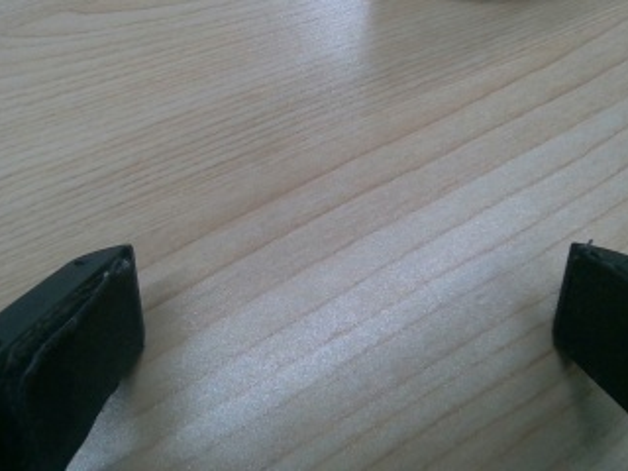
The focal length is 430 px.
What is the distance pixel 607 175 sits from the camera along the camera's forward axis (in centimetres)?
12.2

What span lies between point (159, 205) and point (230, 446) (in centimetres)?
6.2

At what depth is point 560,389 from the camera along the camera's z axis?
0.098m

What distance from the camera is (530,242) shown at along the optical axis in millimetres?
112

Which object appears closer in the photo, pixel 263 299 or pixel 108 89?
pixel 263 299

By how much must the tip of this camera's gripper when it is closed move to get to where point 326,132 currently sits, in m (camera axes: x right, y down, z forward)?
(-0.003, -0.037, 0.012)

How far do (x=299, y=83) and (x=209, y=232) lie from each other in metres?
0.057

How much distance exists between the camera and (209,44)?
0.139 metres

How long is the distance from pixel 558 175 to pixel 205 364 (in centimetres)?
10.8

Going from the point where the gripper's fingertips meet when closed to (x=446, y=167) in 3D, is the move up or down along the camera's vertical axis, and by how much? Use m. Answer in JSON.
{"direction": "up", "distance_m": 0.026}

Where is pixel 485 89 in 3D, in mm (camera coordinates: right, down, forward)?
(54, -46, 135)

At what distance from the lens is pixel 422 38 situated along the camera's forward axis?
0.144m

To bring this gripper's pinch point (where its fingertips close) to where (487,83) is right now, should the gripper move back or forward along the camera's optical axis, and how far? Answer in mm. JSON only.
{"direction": "forward", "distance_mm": 23}

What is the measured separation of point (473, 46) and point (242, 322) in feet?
0.387

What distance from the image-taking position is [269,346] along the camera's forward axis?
9.9cm

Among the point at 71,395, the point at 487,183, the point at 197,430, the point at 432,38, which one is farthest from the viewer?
the point at 432,38

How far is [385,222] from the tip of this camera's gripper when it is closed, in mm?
15

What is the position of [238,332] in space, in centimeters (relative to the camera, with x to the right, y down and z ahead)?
(-1.8, 2.3, 10.0)

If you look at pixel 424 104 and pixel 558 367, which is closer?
pixel 558 367

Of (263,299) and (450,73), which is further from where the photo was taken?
(450,73)

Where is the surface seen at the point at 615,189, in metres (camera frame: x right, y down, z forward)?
(0.084, -0.013, 0.121)

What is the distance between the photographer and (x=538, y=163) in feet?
0.405

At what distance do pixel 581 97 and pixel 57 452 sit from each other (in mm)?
161

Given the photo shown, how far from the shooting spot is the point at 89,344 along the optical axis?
2.63 inches

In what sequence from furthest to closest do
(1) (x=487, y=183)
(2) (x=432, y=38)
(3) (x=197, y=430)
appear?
(2) (x=432, y=38)
(1) (x=487, y=183)
(3) (x=197, y=430)

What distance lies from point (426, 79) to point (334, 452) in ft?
0.362

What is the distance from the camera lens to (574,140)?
0.418 ft
